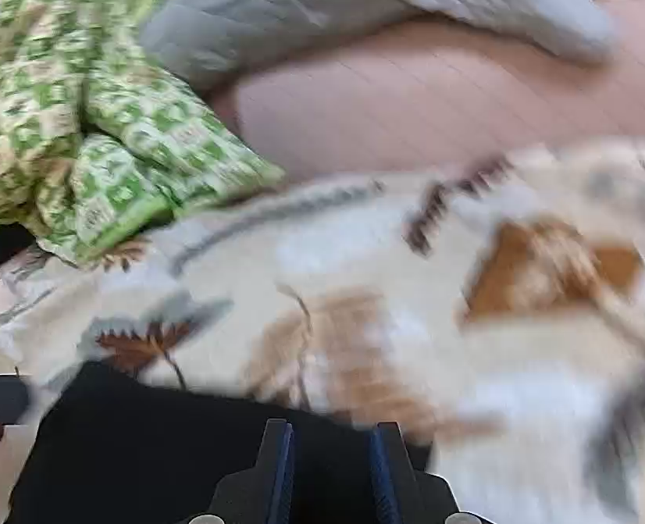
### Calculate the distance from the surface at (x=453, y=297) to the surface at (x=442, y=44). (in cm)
Approx. 31.0 centimeters.

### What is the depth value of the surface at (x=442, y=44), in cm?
Approx. 47.0 centimeters.

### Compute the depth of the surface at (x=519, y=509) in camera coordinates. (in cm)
Approx. 17.0 centimeters.

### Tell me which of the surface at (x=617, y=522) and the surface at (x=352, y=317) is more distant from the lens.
The surface at (x=352, y=317).

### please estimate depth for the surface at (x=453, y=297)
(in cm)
Approx. 30.4 centimeters.

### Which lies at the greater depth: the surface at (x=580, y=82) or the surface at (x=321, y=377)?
The surface at (x=580, y=82).

